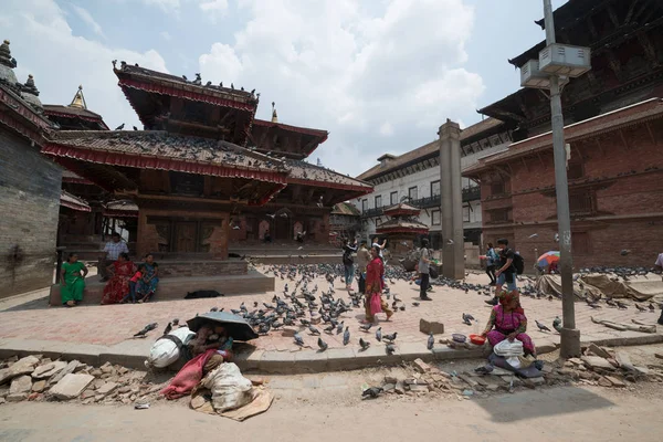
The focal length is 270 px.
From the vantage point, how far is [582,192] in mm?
16797

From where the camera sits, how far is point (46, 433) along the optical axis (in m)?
2.64

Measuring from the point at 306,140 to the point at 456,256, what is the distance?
584 inches

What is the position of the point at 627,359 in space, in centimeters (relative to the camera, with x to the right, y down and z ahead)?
(441, 207, 408)

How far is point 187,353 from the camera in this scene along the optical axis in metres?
3.86

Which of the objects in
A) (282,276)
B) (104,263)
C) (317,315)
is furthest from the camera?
(282,276)

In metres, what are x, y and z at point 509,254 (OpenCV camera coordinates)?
(4.11, 0.78, 6.29)

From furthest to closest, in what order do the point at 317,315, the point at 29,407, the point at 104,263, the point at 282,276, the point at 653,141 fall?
1. the point at 653,141
2. the point at 282,276
3. the point at 104,263
4. the point at 317,315
5. the point at 29,407

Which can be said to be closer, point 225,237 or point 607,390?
point 607,390

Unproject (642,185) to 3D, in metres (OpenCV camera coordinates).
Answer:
(16.42, -1.90, 14.41)

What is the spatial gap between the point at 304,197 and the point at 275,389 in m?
16.3

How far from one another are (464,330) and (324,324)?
2.76 meters

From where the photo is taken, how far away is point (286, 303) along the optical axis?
7062 millimetres

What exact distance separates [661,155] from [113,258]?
955 inches

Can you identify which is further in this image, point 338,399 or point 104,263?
point 104,263

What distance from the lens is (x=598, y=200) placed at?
1609cm

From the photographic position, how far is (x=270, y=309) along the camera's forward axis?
21.9ft

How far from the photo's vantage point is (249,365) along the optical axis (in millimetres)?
3904

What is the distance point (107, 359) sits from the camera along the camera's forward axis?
397 centimetres

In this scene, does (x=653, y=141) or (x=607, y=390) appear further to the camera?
(x=653, y=141)

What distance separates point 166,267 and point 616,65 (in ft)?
84.7

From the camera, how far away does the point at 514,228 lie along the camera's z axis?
66.4 feet

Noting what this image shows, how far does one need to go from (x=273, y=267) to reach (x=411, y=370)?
1236 cm
